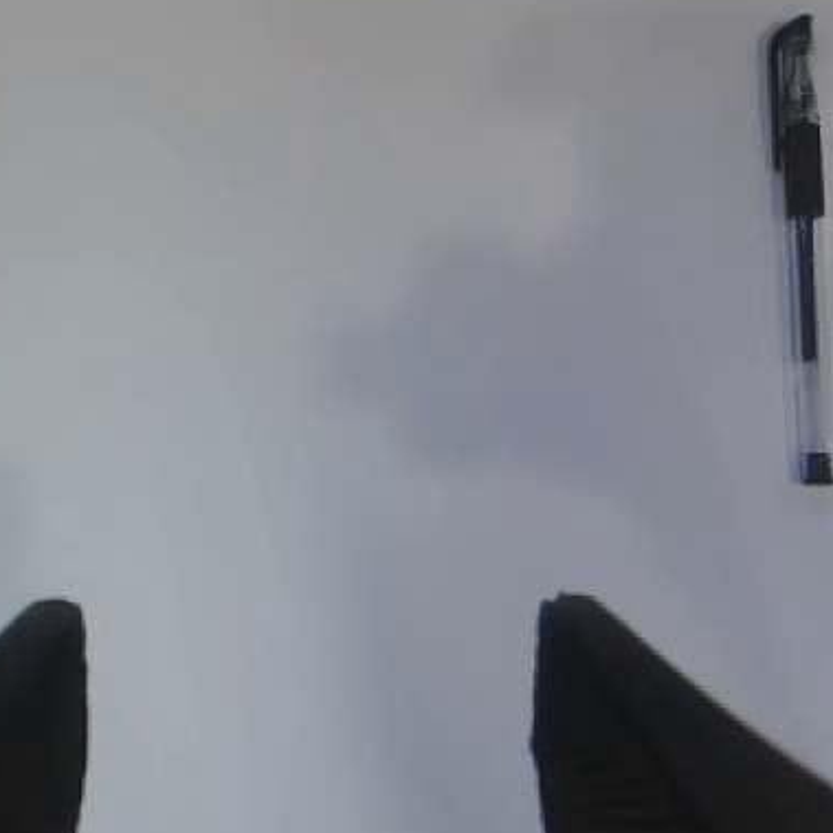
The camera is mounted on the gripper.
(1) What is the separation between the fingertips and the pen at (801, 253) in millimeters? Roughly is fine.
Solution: 273 mm
